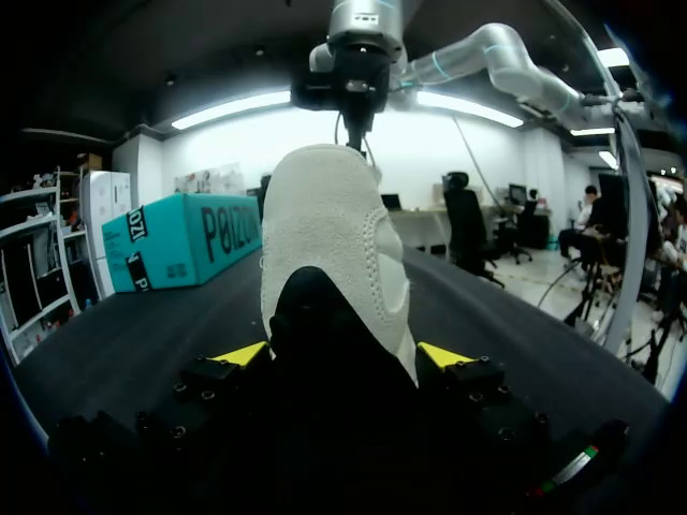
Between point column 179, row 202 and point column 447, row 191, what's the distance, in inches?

Roughly 77.3 inches in a straight line.

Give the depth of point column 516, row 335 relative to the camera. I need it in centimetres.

It's about 12.9 centimetres away.

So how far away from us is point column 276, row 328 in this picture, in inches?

Looks like 3.1 inches.

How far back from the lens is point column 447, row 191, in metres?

Its depth is about 1.774 metres.

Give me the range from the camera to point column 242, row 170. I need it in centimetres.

Its depth is about 284.5 centimetres.

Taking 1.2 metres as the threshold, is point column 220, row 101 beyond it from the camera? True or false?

true

